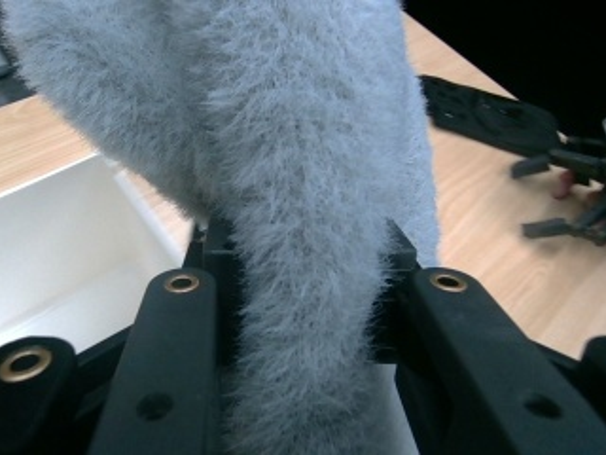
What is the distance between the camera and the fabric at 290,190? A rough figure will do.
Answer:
3 inches
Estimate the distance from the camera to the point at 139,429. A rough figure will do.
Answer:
2 inches
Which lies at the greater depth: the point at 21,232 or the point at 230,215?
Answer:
The point at 21,232
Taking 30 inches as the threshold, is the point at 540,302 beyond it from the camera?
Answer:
No
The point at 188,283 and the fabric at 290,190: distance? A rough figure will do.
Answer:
1 inch
